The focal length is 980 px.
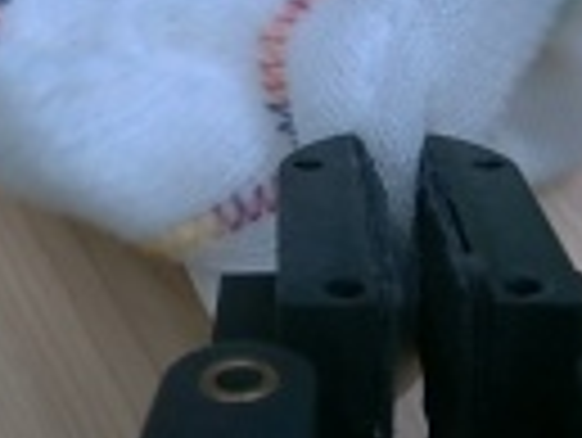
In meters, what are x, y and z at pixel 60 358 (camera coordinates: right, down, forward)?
(-0.034, 0.021, 0.148)

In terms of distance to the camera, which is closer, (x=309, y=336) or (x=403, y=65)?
(x=309, y=336)

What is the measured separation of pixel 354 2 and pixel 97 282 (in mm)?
65

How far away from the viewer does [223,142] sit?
0.119m

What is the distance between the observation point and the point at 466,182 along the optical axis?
95 millimetres

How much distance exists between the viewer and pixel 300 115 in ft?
0.379

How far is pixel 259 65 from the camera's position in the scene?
12.1 centimetres

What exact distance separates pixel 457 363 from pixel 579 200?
0.096 meters

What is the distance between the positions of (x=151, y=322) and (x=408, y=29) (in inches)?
2.64

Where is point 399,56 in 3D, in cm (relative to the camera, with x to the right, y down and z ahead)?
(1.2, -1.8, 10.7)

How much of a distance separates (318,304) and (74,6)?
3.68 inches

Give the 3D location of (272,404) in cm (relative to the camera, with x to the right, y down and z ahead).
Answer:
(-0.1, 1.3, 6.8)

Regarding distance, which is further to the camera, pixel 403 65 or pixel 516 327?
pixel 403 65

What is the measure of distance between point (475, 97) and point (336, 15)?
1.9 cm

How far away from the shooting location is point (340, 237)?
0.277ft

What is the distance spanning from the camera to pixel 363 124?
4.25 inches

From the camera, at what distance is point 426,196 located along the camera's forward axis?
3.76 inches

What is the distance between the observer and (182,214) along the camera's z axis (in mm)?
121

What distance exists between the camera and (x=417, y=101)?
10.8 cm
